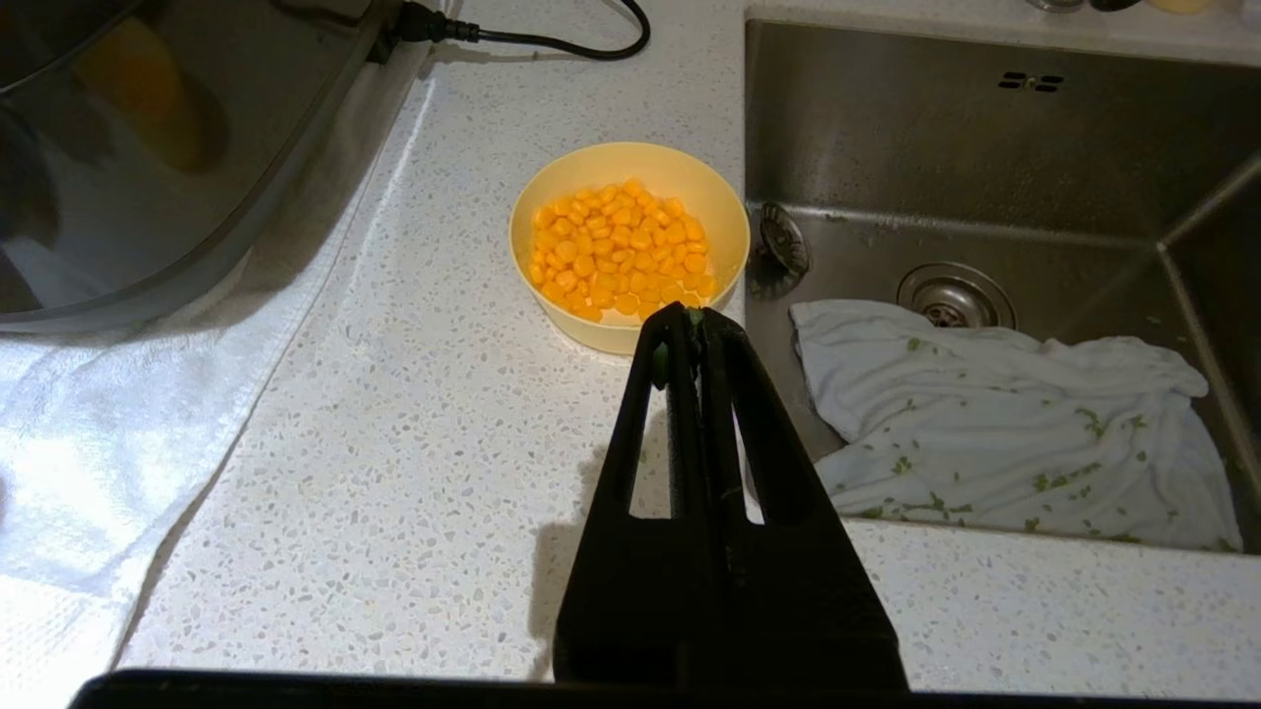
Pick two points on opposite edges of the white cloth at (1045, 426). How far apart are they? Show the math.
Actual size ≈ 36.6 cm
Edge pixels: (811, 403), (1213, 443)
Apparent size = √((1213 - 811)² + (443 - 403)²) = 404 px
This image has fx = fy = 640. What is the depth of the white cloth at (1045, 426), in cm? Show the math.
Distance from the camera = focal length · actual size / apparent size = 640 · 36.6 / 404 = 58.0 cm
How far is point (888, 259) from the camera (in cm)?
63.1
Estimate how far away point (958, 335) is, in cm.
58.5
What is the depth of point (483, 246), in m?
0.40
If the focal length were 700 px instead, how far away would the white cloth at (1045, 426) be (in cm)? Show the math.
Distance from the camera = focal length · actual size / apparent size = 700 · 36.6 / 404 = 63.4 cm
